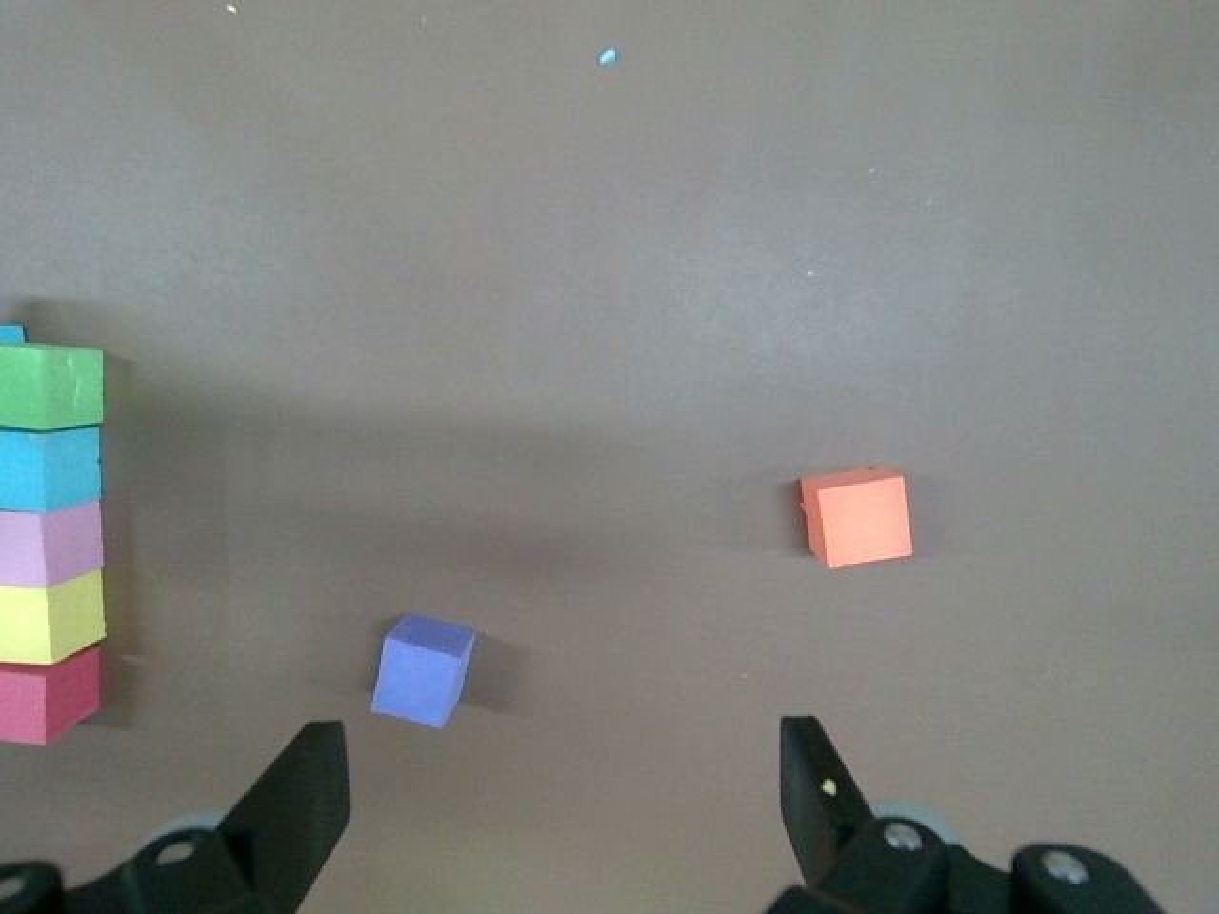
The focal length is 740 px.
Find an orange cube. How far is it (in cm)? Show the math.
Location: (858, 513)
Edges: (850, 470), (864, 562)
Span in pixels = √((864 - 850)² + (562 - 470)²) = 93 px
True span ≈ 6.9 cm
Depth = focal length × true span / span in pixels = 740 × 6.9 / 93 = 54.9 cm
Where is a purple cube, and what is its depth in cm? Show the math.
Location: (425, 652)
Edges: (409, 718), (435, 619)
Span in pixels = √((435 - 409)² + (718 - 619)²) = 102 px
True span ≈ 8.0 cm
Depth = focal length × true span / span in pixels = 740 × 8.0 / 102 = 58.0 cm
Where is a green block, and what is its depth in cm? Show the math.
Location: (48, 381)
Edges: (51, 347), (51, 429)
Span in pixels = 429 - 347 = 82 px
True span ≈ 6.2 cm
Depth = focal length × true span / span in pixels = 740 × 6.2 / 82 = 56.0 cm
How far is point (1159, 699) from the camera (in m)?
0.593
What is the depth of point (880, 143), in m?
0.545
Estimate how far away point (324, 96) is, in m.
0.561
